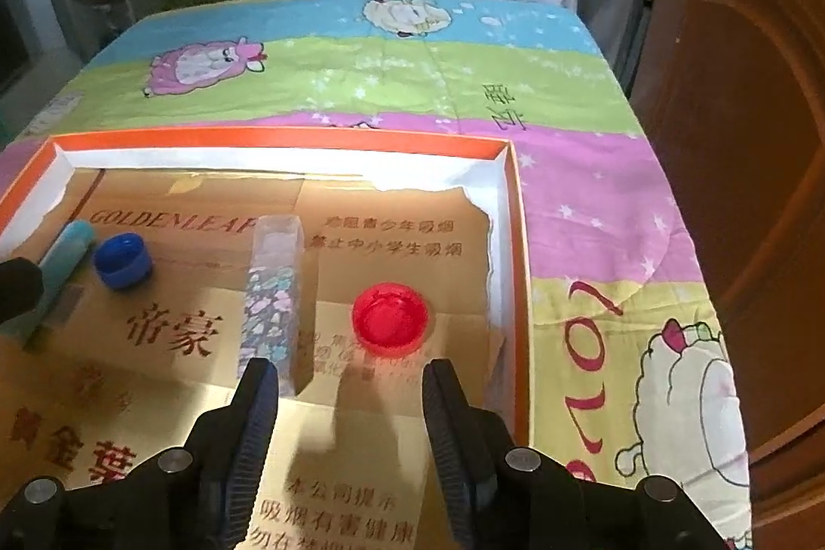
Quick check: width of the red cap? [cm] 3.1 cm
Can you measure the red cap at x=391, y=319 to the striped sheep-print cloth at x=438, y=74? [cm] 22.4 cm
